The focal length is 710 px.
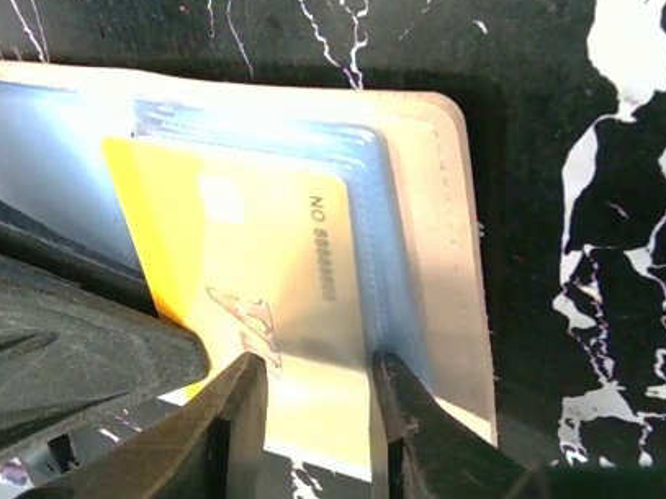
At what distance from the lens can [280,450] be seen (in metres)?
0.178

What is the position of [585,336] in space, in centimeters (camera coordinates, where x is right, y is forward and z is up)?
(4.4, 12.3, -1.5)

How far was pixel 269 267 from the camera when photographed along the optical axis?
14.5cm

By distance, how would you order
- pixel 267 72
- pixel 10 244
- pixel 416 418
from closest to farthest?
pixel 416 418 → pixel 267 72 → pixel 10 244

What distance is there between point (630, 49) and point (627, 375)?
5.7cm

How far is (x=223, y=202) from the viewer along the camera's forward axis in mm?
142

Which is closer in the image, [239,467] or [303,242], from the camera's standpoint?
[239,467]

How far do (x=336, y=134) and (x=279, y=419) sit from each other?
8.0 cm

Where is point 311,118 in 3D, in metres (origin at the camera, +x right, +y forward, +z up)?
(-0.004, 0.124, 0.022)

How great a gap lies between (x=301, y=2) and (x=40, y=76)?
3.18 inches

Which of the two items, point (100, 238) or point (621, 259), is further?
point (100, 238)

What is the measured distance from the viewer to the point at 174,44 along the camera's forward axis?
14.3cm

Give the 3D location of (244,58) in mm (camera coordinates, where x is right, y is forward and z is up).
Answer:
(-16, 134, 36)

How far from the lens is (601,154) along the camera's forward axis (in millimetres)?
104

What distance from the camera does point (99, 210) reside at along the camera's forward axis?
176mm

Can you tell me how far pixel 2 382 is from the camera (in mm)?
160

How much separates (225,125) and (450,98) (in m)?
0.044

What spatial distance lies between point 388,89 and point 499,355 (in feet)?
0.182

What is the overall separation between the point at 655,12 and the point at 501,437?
0.300 ft

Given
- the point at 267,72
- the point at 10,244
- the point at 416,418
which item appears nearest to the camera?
the point at 416,418

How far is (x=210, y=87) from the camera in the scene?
13.8 centimetres

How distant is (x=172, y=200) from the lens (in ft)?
0.489
